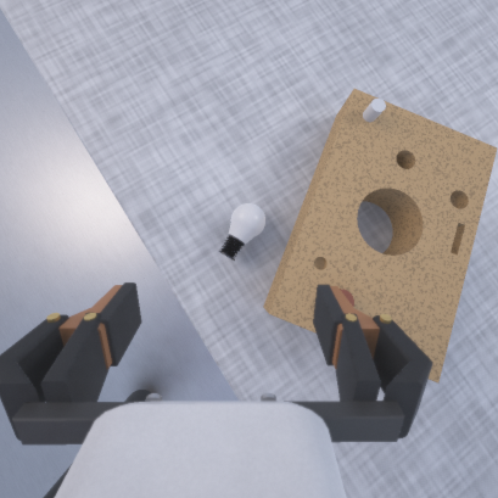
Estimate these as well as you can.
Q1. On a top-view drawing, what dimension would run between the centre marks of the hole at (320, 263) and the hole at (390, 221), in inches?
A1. 3 inches.

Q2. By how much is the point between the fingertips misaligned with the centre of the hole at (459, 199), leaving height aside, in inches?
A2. 8 inches.

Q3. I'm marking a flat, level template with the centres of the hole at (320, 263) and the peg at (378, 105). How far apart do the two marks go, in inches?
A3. 5 inches.

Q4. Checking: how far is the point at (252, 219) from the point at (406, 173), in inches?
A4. 5 inches.

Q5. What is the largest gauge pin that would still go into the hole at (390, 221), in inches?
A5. 2 inches.

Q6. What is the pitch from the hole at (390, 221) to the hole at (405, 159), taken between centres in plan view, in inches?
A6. 2 inches.

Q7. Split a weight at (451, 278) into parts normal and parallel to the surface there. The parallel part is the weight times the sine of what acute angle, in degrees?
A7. 0°.

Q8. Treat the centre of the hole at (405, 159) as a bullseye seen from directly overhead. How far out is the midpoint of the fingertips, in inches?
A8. 7 inches.

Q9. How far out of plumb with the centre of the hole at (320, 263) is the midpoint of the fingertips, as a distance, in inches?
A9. 3 inches.

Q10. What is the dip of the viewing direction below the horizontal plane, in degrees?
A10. 84°.

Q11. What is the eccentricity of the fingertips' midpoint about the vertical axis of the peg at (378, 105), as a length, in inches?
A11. 7 inches.

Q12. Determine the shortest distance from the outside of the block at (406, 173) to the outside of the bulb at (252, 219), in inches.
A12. 1 inch.

